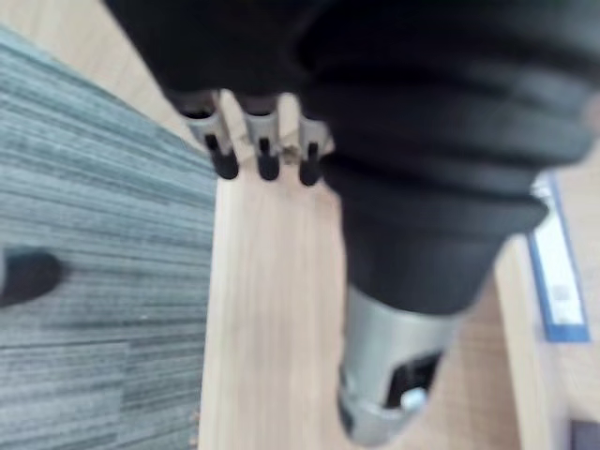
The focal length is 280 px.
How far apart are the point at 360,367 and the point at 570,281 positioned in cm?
33.5

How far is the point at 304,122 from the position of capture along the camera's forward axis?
4.16 inches

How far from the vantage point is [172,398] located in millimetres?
433

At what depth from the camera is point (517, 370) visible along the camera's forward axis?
20.7 cm

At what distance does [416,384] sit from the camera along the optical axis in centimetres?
6.8

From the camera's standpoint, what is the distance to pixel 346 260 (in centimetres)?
6.5

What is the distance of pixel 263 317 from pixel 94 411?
0.26 metres

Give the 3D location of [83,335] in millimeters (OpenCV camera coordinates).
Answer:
(-292, 134, 370)

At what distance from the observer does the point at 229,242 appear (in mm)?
500

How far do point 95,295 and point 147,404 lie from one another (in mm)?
174

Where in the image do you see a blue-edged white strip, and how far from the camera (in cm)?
(561, 271), 29.3 cm

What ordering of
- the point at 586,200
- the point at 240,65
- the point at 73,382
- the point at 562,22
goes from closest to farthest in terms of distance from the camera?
1. the point at 562,22
2. the point at 240,65
3. the point at 73,382
4. the point at 586,200

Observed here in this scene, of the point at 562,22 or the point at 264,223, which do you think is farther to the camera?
the point at 264,223

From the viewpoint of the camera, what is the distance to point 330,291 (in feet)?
2.13

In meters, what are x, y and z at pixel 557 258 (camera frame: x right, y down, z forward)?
(0.263, 0.027, 0.297)

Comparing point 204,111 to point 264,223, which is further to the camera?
point 264,223

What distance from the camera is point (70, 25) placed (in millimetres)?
306

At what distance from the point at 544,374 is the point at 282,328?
0.40 m
